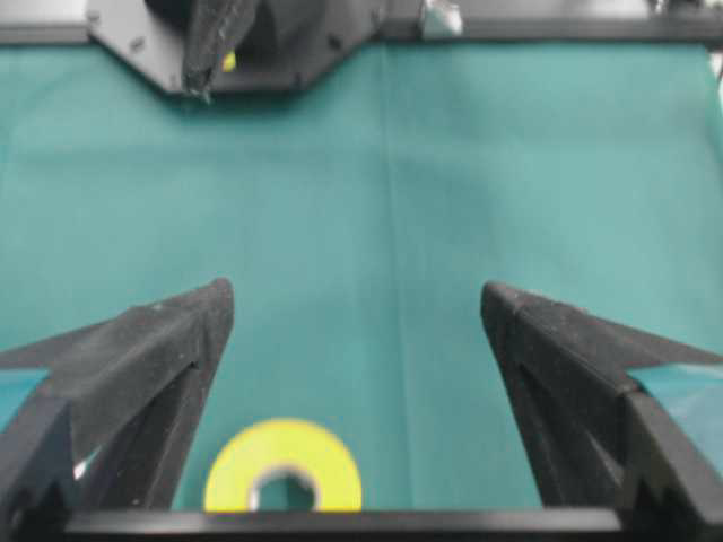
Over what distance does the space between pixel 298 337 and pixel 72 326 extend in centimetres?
12.6

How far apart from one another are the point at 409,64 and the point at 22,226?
27.3cm

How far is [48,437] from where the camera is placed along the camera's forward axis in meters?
0.089

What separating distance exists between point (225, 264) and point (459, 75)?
0.694 ft

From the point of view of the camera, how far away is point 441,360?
40.1 centimetres

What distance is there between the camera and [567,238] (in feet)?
1.450

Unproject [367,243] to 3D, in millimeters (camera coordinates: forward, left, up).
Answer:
(434, -10, 14)

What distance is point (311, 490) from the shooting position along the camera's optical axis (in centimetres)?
36.3

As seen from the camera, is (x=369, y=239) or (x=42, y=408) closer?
(x=42, y=408)

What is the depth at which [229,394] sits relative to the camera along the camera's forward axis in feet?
1.268

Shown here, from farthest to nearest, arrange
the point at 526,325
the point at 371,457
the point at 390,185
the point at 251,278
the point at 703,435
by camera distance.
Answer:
the point at 390,185, the point at 251,278, the point at 371,457, the point at 526,325, the point at 703,435

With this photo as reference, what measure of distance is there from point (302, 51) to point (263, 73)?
0.103 feet

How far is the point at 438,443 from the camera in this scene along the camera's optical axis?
1.245 ft

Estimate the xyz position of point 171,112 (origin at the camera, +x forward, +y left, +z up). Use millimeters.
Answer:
(473, 118, 102)

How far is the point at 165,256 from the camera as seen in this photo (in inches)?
16.68

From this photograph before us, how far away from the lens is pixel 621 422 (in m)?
0.097

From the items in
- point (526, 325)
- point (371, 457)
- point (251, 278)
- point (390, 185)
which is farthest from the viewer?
point (390, 185)

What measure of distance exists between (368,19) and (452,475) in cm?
30.6

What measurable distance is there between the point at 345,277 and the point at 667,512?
340mm

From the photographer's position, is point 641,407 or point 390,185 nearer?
point 641,407

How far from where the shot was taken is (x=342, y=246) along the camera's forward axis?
43.2 cm

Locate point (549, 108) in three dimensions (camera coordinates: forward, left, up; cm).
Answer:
(48.8, -13.5, 10.7)

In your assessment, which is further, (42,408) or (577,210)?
(577,210)
